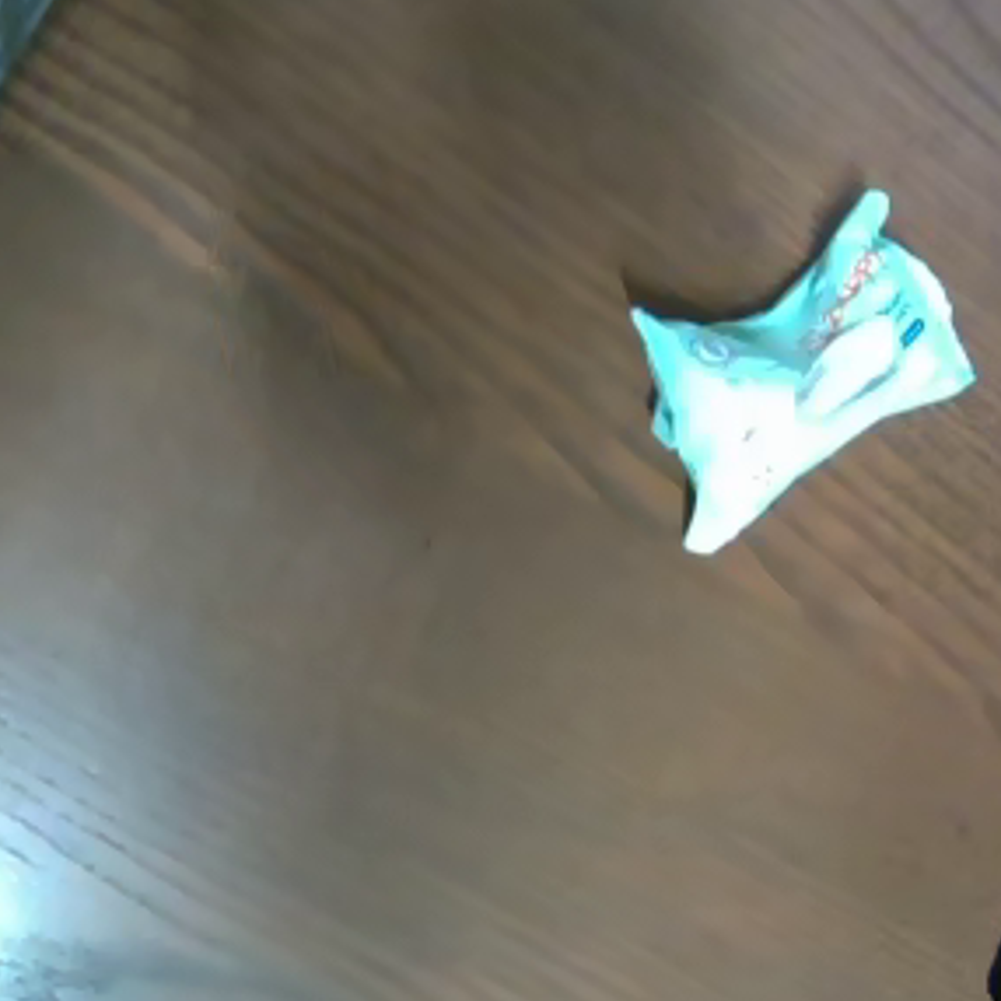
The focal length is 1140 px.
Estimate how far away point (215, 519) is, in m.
0.352
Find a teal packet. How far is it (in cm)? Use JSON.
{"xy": [785, 379], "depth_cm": 36.2}
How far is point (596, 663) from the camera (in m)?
0.380
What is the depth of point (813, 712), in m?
0.399
